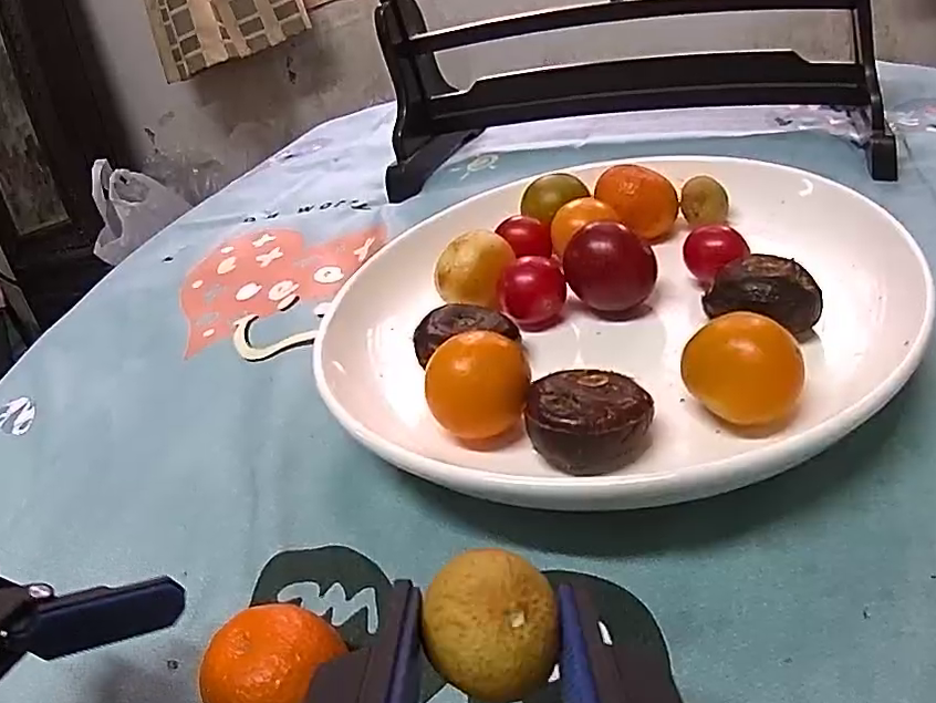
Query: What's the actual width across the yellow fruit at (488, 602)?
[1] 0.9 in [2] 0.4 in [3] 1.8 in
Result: 1
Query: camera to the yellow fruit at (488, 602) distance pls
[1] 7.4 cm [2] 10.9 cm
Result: 2
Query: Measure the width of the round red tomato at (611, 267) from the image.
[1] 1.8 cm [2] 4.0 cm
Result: 2
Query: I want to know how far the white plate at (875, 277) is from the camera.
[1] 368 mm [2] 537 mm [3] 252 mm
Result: 3
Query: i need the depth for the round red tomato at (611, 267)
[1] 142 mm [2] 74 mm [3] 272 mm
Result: 3
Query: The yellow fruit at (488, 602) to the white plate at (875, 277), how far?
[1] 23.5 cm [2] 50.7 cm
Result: 1
